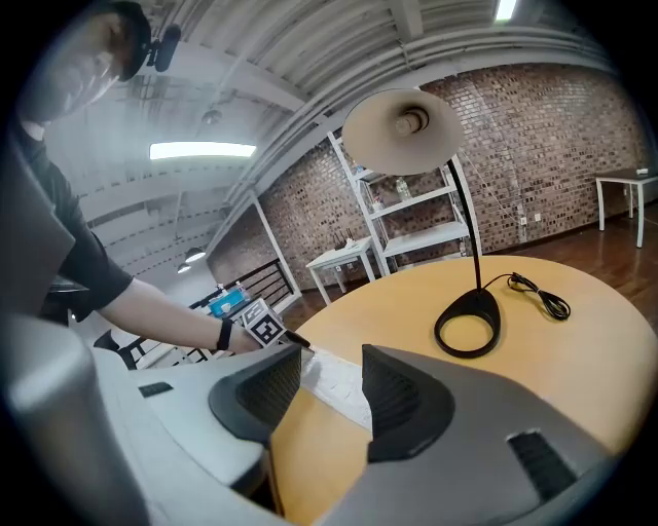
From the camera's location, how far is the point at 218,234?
12.971 ft

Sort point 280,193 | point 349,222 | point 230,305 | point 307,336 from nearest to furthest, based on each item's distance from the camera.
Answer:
point 307,336
point 230,305
point 349,222
point 280,193

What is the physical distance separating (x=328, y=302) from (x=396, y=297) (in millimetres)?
1635

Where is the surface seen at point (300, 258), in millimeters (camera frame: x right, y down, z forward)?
(-587, -124, 2951)

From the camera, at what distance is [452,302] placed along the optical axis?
34.7cm

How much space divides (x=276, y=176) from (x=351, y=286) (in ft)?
7.585

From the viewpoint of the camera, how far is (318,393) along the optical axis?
276 millimetres

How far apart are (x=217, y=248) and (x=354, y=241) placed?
492.4 cm

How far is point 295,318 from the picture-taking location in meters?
2.268

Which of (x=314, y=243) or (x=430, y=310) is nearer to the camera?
(x=430, y=310)

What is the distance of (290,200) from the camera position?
2.550m

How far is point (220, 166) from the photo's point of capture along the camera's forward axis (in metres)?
2.029

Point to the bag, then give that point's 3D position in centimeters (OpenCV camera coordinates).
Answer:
(344, 389), at (2.8, 25.5, 26.5)

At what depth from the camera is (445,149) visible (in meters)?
0.144

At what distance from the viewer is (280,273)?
311.0 centimetres

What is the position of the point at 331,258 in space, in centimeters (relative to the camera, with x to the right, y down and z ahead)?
(0.5, -7.5, 179.3)

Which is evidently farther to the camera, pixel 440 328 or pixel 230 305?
pixel 230 305

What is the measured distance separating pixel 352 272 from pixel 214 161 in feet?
9.433
